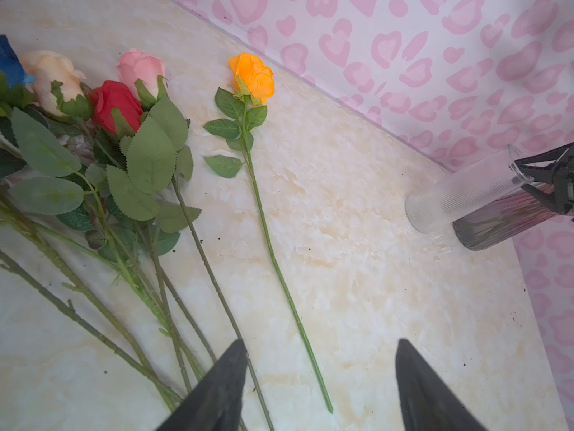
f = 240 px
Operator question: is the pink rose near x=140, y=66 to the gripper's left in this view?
Yes

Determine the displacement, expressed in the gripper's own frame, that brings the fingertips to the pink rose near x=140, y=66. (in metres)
left: 0.203, up: 0.107 and forward: 0.263

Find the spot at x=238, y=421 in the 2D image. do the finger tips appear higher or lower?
Higher

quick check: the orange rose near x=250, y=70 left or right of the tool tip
left

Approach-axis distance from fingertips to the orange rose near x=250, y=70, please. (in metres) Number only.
0.364

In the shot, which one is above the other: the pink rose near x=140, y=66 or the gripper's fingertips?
The pink rose near x=140, y=66

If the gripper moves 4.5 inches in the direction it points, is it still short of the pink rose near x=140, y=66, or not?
Yes

